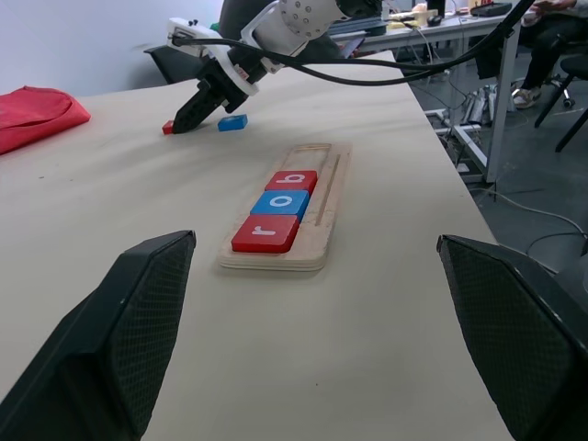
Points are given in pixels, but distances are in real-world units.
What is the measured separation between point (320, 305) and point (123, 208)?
0.644 feet

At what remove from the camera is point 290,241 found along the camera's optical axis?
19.5cm

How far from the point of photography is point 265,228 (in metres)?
0.206

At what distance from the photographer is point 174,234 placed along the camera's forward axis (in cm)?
9.3

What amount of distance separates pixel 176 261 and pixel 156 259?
1.2 centimetres

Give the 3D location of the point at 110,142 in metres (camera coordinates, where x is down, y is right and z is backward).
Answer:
(-0.100, -0.231, -0.452)

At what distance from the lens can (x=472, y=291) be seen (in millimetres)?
84

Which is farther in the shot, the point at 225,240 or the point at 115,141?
the point at 115,141

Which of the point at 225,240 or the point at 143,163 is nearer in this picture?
the point at 225,240

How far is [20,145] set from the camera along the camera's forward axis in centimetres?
50.1

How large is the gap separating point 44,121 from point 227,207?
0.423m

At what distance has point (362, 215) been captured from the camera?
0.224 meters

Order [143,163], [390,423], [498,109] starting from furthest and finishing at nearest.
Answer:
1. [498,109]
2. [143,163]
3. [390,423]

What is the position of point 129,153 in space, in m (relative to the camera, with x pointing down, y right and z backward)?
(-0.076, -0.183, -0.399)

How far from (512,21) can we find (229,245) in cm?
31.2

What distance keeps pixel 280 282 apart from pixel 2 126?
50.9cm

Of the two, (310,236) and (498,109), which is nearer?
(310,236)

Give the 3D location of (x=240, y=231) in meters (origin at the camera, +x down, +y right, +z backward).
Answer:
(0.006, -0.031, -0.207)

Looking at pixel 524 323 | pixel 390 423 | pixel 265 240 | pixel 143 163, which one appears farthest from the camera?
pixel 143 163

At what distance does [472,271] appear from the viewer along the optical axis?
0.084 metres

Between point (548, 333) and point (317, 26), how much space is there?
1.166 ft

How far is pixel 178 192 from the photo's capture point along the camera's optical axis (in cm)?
29.3

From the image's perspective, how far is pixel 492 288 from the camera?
0.075 meters
